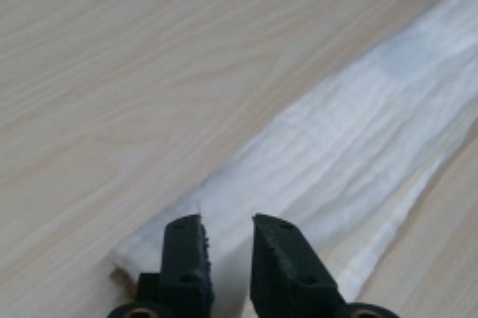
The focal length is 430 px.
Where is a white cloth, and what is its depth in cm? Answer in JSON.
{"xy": [336, 168], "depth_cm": 18.8}
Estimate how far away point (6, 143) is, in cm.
19.7
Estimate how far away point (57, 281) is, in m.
0.16
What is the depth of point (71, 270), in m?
0.16
